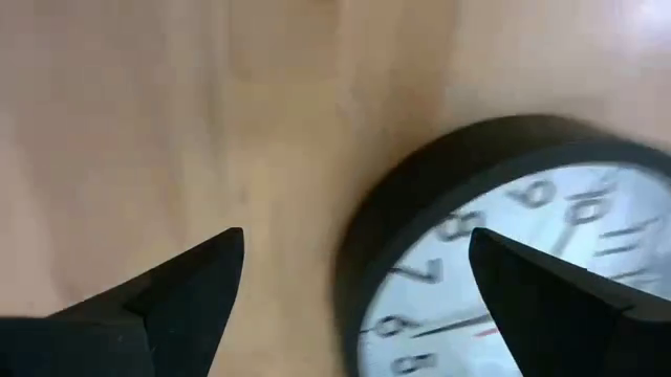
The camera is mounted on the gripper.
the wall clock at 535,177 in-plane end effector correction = right by 8cm, up by 1cm
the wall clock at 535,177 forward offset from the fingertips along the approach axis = 5cm
